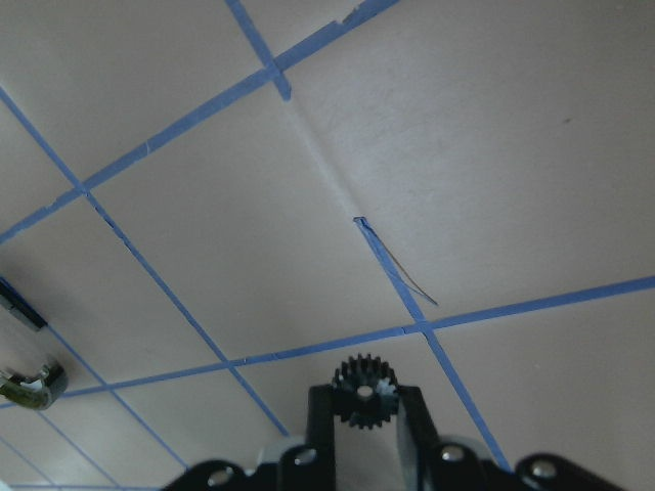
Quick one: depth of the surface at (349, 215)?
36.8 cm

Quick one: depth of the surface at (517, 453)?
46.4 cm

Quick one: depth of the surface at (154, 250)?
46.3 cm

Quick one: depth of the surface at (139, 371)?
60.9 cm

